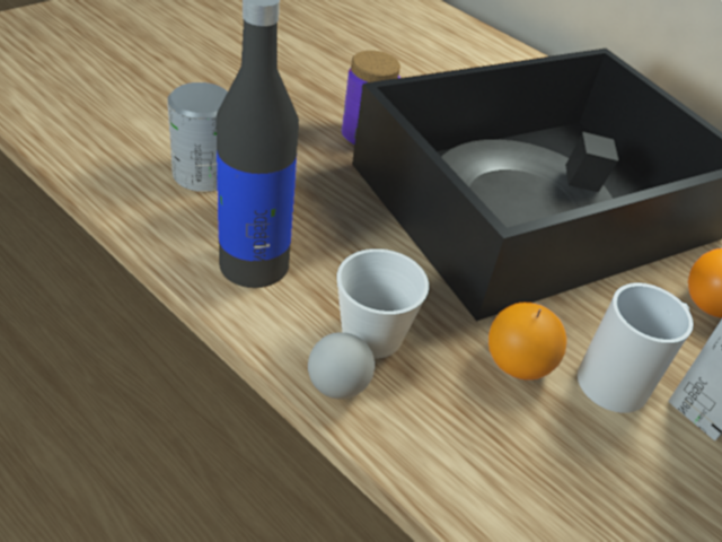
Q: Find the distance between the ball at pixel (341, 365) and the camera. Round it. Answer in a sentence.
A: The distance between the lens and the ball at pixel (341, 365) is 66 cm.
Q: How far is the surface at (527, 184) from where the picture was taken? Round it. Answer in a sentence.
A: Along the camera's viewing axis, the surface at (527, 184) is 98 cm out.
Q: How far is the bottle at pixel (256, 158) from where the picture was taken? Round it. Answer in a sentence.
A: Relative to the camera, the bottle at pixel (256, 158) sits at a depth of 68 cm.
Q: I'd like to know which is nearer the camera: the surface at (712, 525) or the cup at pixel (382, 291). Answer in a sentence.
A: In the depth comparison of the surface at (712, 525) and the cup at pixel (382, 291), the closer one is the surface at (712, 525).
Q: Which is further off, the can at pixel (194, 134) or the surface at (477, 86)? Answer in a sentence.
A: Of the can at pixel (194, 134) and the surface at (477, 86), the camera is farther from the surface at (477, 86).
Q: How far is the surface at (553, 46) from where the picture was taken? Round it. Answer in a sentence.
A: Relative to the camera, the surface at (553, 46) sits at a depth of 134 cm.
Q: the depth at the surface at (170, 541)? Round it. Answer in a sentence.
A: The distance from the camera to the surface at (170, 541) is 145 cm.
